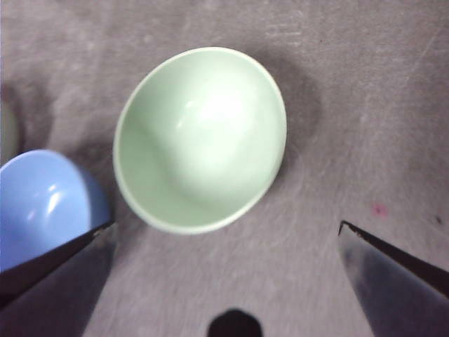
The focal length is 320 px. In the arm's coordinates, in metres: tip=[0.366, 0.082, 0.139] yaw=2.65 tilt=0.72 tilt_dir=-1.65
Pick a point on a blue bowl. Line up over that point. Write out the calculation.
Blue bowl: at (46, 203)
Spot straight below the gripper: (281, 242)
Offset right in the picture ≈ -0.241 m
Offset up in the picture ≈ 0.040 m
Picture right, in the arm's axes = (cos(yaw), sin(yaw)) = (cos(2.65), sin(2.65)) = (-0.882, 0.472)
Picture up, in the arm's axes = (-sin(yaw), cos(yaw)) = (-0.472, -0.882)
Move = offset right × picture right + offset up × picture up = -0.241 × (-0.882, 0.472) + 0.040 × (-0.472, -0.882) = (0.194, -0.149) m
Target = tip + move = (0.366, 0.082) + (0.194, -0.149) = (0.560, -0.067) m
Length of the move = √(0.194² + (-0.149)²) = 0.245 m
Lined up before the move (within 0.02 m)? 0.245 ≥ 0.02, so no
